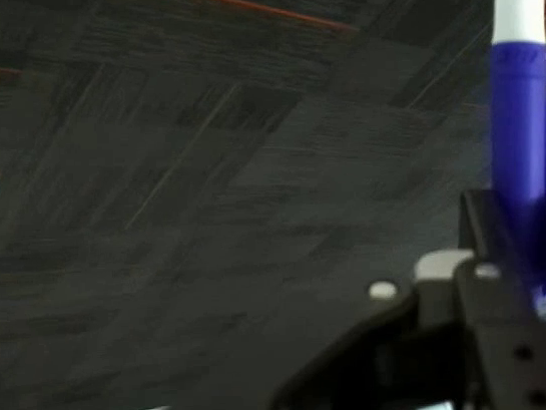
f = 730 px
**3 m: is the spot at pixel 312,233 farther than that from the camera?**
No.

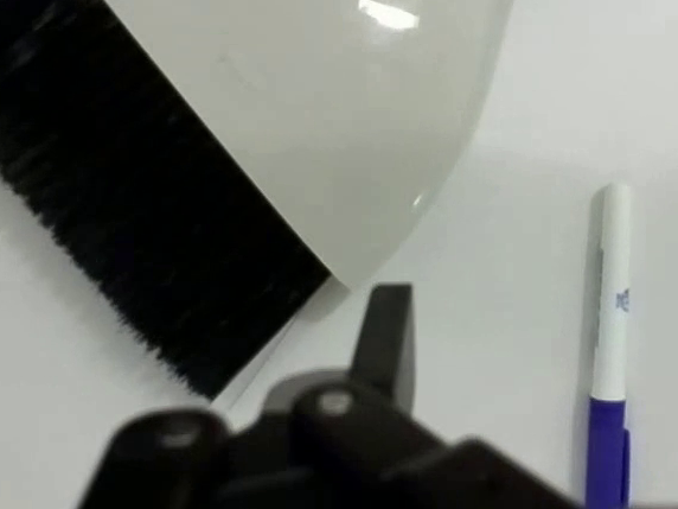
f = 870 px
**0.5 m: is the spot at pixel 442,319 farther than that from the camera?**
No.

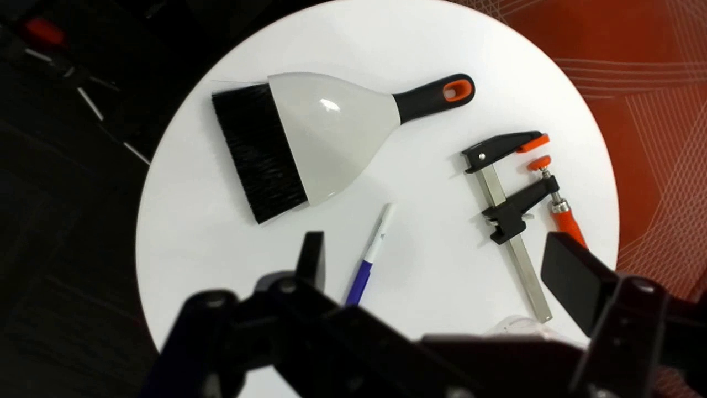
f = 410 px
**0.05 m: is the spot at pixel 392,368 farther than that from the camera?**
Yes.

